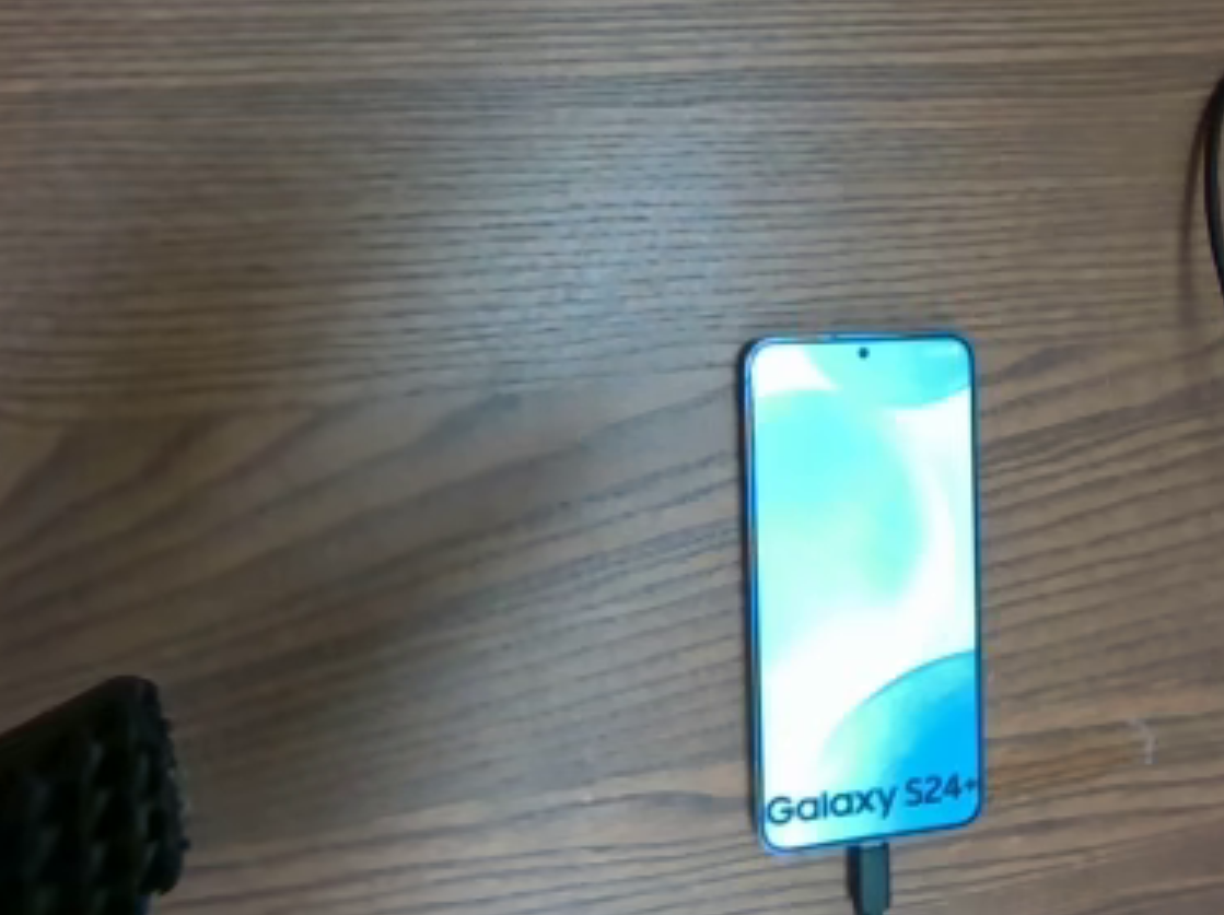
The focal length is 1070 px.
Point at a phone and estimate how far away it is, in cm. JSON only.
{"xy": [858, 401], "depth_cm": 32.8}
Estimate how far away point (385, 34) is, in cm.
30.2
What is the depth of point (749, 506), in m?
0.324
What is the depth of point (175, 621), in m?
0.291
